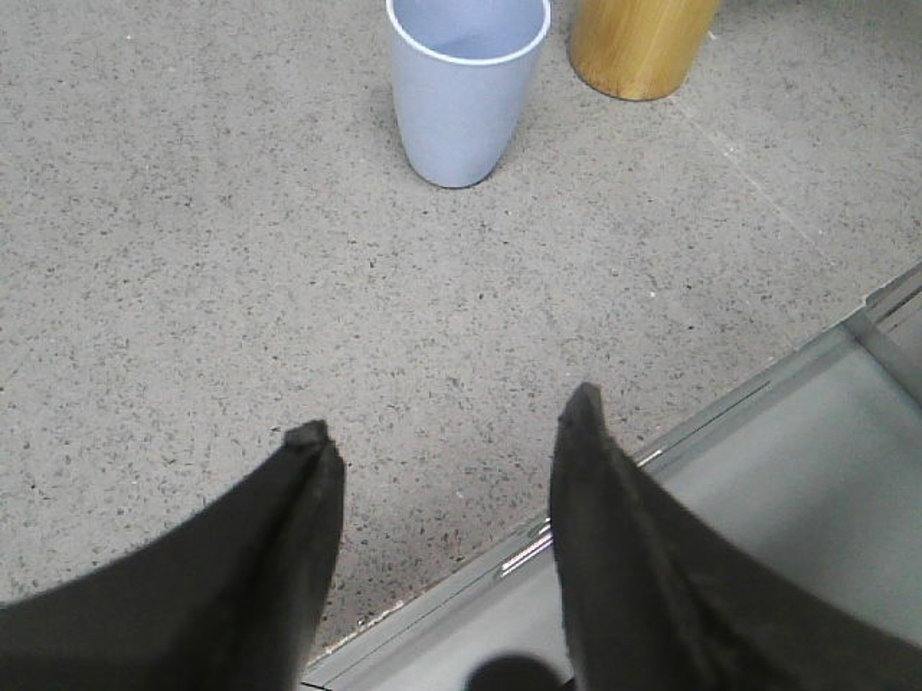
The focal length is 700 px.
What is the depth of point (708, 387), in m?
0.37
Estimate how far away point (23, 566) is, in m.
0.30
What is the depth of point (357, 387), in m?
0.35
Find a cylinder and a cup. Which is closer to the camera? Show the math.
Cylinder: pixel (631, 46), depth ≈ 42.9 cm
Cup: pixel (458, 68), depth ≈ 31.8 cm
Depths: 31.8 < 42.9
Answer: cup
